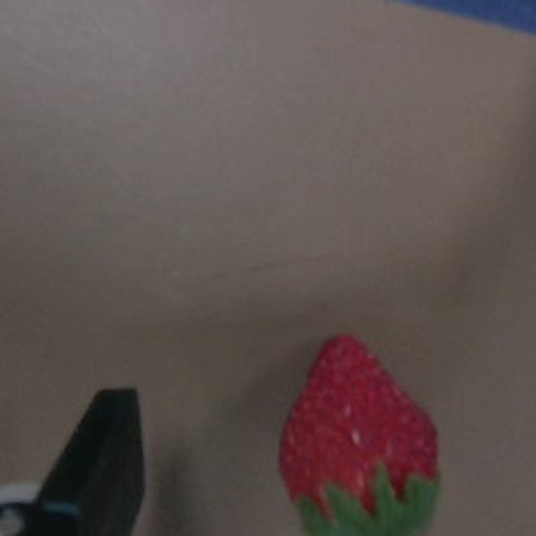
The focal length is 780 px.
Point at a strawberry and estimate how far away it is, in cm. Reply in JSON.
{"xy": [357, 438], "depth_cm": 14.7}
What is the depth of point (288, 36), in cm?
14.8
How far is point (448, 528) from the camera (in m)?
0.179
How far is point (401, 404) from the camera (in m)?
0.153
